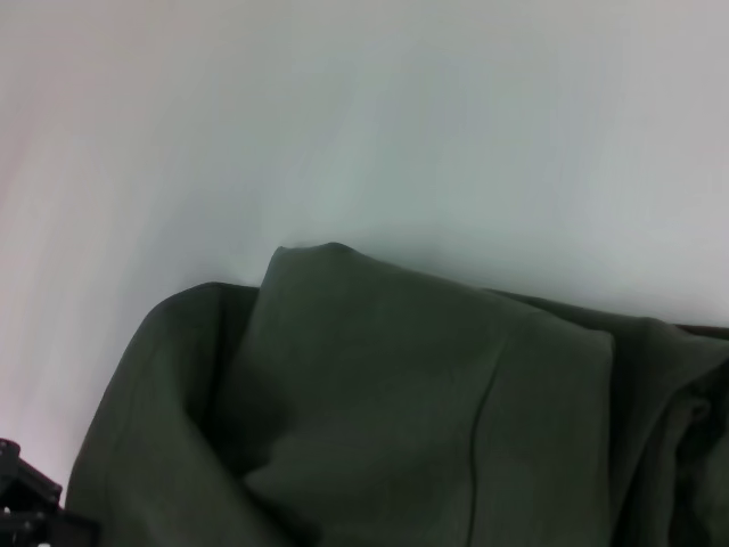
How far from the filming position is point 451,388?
0.242 metres

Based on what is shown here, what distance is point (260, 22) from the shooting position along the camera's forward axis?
0.447 m

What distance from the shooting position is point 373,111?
381mm

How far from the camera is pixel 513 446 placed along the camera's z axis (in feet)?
0.740

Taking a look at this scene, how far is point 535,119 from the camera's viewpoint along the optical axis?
1.081ft

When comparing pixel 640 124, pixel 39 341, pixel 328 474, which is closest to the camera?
pixel 328 474

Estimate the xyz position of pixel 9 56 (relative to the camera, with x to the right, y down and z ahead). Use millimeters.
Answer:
(-313, -190, 601)

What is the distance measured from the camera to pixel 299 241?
0.381 meters

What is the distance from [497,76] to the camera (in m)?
0.347

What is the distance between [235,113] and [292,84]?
1.71 inches

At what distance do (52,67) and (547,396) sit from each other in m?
0.500

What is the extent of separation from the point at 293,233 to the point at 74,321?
171 millimetres

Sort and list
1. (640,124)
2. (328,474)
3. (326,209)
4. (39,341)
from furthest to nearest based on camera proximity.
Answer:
(39,341), (326,209), (640,124), (328,474)

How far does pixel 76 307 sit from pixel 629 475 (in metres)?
0.353

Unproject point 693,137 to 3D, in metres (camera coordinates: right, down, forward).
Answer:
(0.134, -0.058, 0.291)

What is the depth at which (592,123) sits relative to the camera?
31.5 centimetres

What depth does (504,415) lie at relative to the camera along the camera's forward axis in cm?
22.9

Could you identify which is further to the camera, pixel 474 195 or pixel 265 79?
pixel 265 79

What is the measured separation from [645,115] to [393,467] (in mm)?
188

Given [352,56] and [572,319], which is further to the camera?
[352,56]

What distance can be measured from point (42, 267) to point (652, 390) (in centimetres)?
41.1

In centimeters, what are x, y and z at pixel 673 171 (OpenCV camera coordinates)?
(12.6, -4.4, 29.1)

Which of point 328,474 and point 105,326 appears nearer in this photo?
point 328,474
